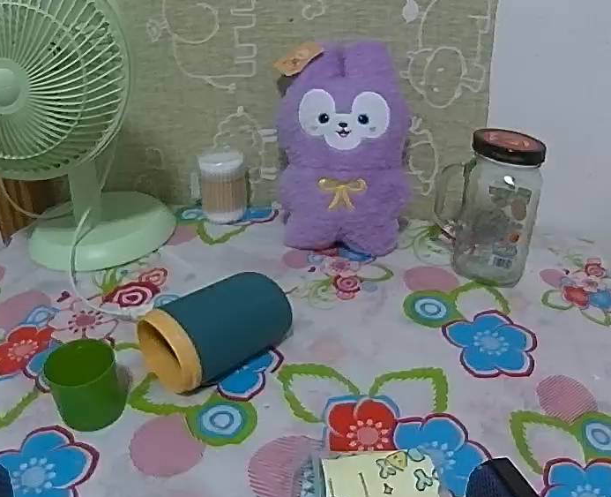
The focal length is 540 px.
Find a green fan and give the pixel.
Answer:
(22, 75)

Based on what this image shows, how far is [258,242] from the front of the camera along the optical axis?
1.934 ft

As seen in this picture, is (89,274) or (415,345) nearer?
(415,345)

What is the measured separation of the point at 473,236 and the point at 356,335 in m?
0.16

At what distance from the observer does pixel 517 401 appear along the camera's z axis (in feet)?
1.24

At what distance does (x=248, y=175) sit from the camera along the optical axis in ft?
2.15

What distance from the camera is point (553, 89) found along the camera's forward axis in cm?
56.6

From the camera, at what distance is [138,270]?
0.54 m

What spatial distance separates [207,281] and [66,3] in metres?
0.29

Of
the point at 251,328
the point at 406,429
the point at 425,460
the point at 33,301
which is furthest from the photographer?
the point at 33,301

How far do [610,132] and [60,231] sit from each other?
2.155 feet

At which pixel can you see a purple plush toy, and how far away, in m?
(344,150), 0.528 m

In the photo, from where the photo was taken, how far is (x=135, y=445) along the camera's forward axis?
1.090ft

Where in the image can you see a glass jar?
(496, 207)

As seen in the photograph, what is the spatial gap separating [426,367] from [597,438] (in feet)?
0.49

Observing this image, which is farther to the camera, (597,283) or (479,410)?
(597,283)

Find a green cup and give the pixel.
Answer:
(84, 384)

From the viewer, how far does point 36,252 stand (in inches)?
21.72

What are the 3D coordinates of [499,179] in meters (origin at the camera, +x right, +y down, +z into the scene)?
(0.179, -0.066, 0.477)

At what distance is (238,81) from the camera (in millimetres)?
603

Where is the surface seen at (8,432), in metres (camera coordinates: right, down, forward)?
(-0.213, 0.129, 0.332)
